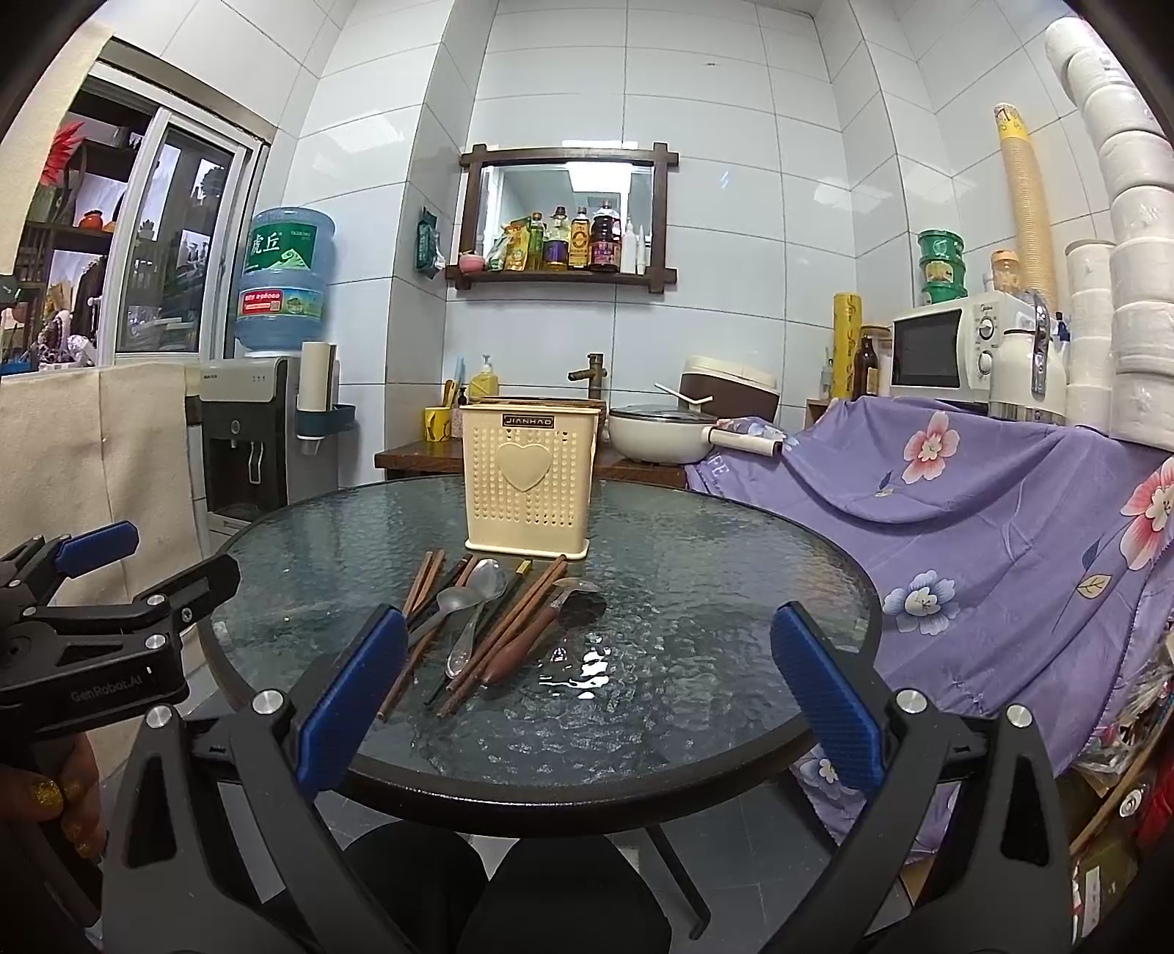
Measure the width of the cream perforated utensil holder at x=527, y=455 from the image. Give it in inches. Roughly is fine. That'd be about 5 inches.
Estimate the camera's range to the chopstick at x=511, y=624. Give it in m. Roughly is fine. It's roughly 0.33 metres from the lens.
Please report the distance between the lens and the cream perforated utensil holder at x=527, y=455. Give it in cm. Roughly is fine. That's 45 centimetres.
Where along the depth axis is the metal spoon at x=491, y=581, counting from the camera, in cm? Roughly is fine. Roughly 37 centimetres.
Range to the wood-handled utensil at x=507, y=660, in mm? The depth is 268 millimetres.
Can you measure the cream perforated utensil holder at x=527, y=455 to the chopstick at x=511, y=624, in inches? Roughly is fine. 7 inches or so.
